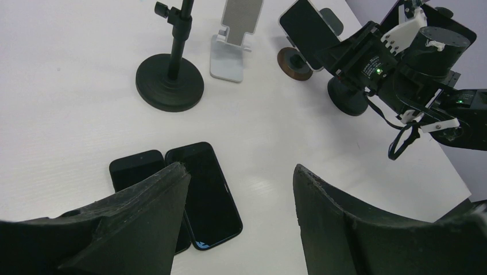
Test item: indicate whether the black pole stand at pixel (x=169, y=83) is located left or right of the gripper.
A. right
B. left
B. left
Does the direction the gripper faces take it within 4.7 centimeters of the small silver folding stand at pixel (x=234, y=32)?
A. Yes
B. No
B. No
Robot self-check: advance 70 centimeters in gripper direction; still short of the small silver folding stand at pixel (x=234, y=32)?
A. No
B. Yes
A. No
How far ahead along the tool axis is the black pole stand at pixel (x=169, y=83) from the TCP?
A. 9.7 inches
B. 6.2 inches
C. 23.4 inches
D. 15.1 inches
A. 9.7 inches
